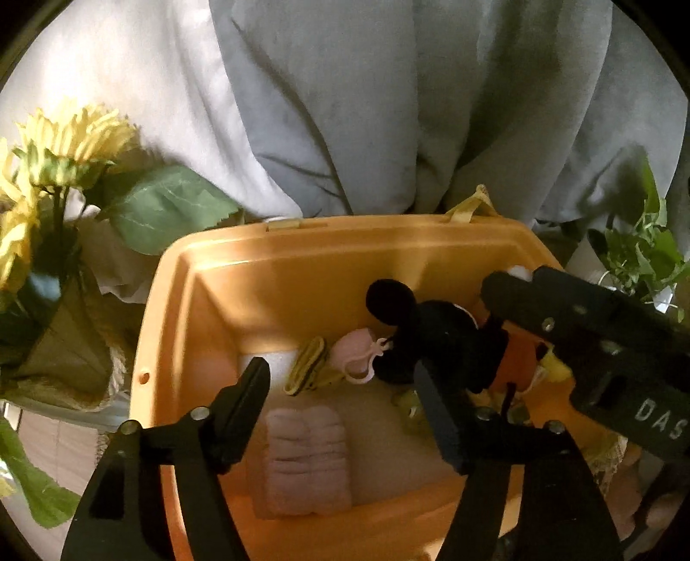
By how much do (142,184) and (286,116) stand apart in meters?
0.14

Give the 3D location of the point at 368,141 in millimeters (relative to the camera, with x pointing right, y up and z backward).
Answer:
(20, 114, -175)

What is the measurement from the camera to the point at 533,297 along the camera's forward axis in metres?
0.08

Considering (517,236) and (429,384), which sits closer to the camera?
(429,384)

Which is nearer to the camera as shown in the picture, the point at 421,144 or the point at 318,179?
the point at 421,144

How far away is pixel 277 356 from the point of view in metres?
0.24

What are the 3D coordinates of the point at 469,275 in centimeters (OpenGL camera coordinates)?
(11.5, 1.6, -22.1)

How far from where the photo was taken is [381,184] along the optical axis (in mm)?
212

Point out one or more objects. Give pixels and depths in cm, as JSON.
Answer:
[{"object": "pink pouch", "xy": [358, 350], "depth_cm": 22.3}, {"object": "folded pink cloth", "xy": [306, 462], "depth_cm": 15.0}, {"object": "mouse plush", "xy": [435, 341], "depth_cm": 16.8}, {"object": "striped yellow toy", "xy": [306, 365], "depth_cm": 21.0}, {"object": "orange bin", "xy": [207, 276], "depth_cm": 15.7}]

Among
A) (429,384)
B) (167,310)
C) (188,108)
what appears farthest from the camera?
(188,108)

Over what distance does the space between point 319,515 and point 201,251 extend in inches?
7.48

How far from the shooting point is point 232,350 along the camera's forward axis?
0.693 feet

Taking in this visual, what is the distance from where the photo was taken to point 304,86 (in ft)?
0.48

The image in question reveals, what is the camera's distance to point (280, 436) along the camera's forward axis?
156mm

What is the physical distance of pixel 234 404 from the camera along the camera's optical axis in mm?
81

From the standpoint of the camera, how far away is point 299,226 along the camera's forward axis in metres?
0.16

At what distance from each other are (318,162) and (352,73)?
0.392 ft

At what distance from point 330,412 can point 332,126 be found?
0.21 m
